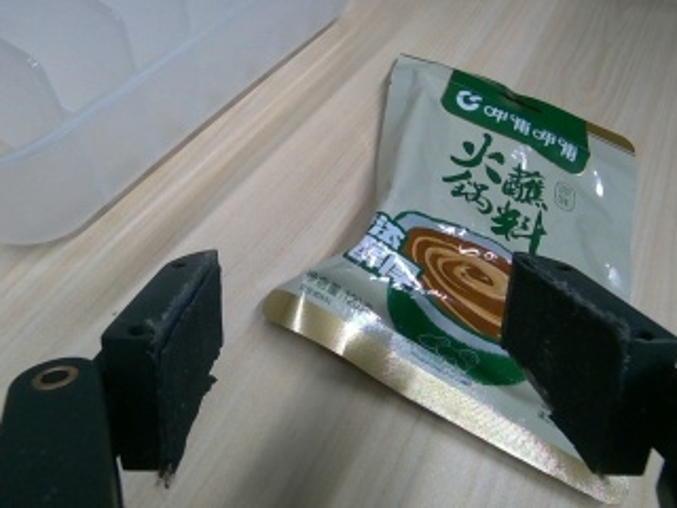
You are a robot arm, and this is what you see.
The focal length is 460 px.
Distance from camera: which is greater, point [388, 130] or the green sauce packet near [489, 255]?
Point [388, 130].
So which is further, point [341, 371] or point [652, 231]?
Point [652, 231].
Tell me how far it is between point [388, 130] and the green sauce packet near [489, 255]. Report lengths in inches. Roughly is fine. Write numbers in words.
Three inches.
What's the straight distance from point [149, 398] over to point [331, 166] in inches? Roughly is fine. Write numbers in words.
Six inches.
